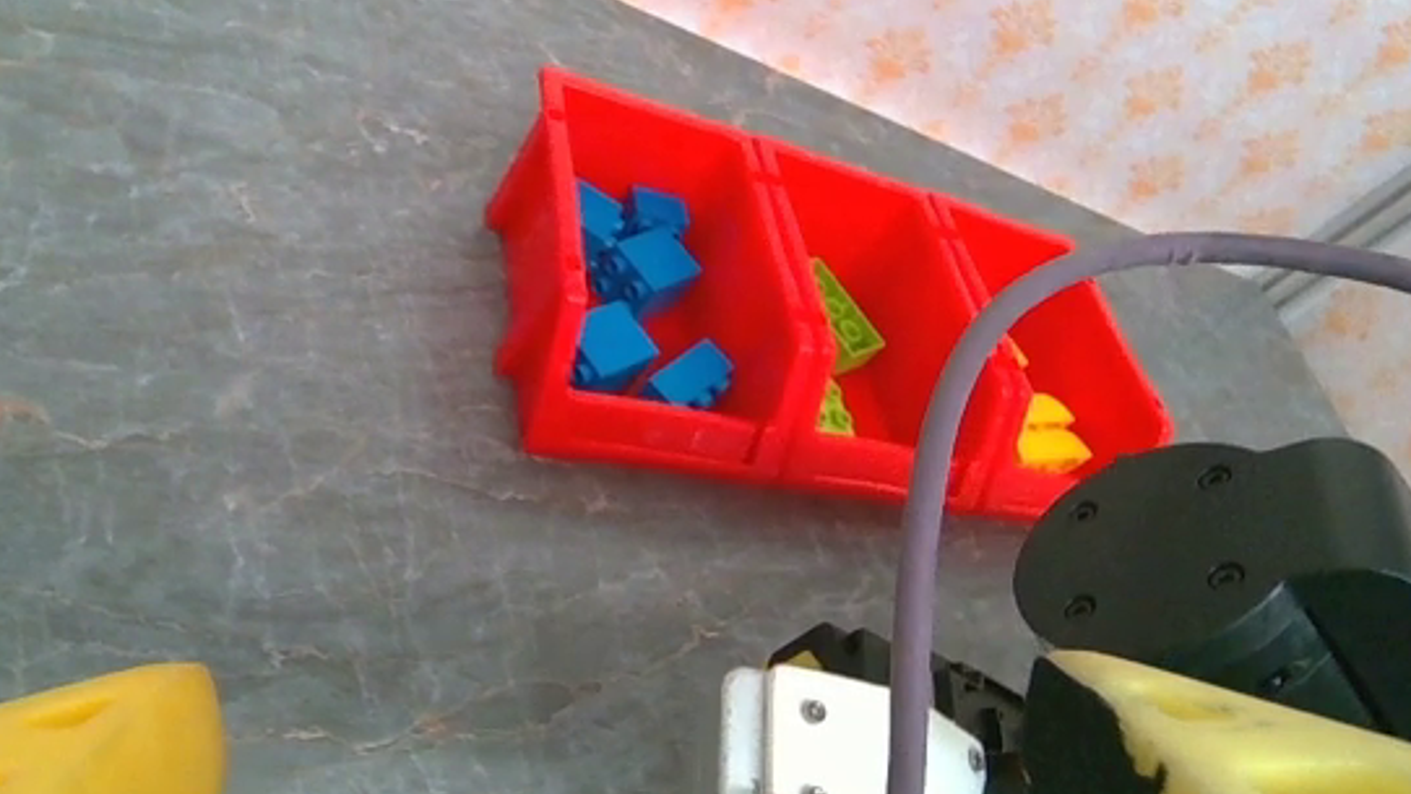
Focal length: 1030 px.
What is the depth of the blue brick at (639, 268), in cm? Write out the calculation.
Real span: about 4.2 cm
Edges: (616, 245), (673, 302)
Span in pixels = sqrt((673 - 616)^2 + (302 - 245)^2) = 81 px
Depth = focal length * real span / span in pixels = 1030 * 4.2 / 81 = 53.4 cm
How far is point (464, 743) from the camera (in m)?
0.354
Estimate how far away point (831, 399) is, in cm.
51.4
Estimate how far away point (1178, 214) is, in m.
0.925
